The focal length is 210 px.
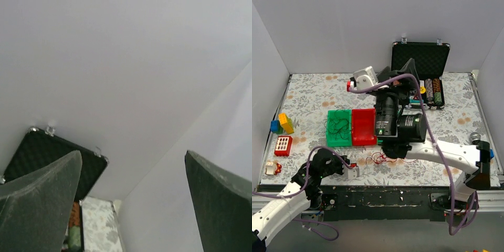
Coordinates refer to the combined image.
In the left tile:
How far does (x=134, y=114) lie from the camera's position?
0.760 m

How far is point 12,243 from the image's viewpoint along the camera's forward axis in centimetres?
7.0

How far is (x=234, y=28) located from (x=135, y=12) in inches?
14.03

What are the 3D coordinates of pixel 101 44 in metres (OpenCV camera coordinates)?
(-0.070, -0.234, 0.599)

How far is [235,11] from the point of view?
0.644 metres

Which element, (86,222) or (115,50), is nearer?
(115,50)

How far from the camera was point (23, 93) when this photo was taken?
0.614 meters

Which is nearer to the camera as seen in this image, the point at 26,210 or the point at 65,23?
the point at 26,210

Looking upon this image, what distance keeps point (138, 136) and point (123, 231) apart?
0.440m

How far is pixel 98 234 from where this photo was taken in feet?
2.541

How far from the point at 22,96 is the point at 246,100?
0.735 meters

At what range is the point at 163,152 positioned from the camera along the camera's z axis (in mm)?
912

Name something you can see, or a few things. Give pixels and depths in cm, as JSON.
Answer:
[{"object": "black case", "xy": [45, 152], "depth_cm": 69.5}]

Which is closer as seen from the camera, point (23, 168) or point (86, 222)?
point (23, 168)

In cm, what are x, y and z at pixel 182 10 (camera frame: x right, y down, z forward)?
(16.5, -33.9, 60.0)

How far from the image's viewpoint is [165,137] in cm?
86.7

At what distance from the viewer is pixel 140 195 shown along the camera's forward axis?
0.923 meters

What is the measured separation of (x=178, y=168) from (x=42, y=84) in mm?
579
